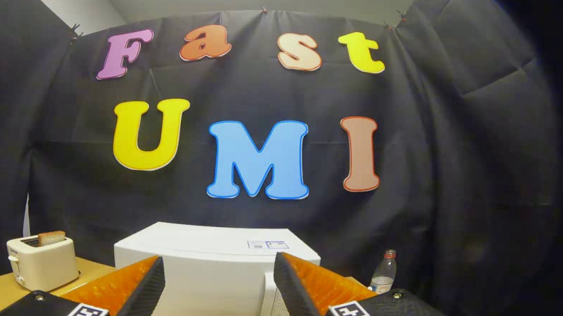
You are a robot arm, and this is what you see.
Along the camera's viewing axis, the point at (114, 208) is 0.647 metres out.
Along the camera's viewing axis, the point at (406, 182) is 0.792 metres out.
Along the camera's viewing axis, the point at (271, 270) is 0.378 metres out.
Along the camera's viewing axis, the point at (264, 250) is 0.437 metres out.
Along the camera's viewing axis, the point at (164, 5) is 1.594 metres out.
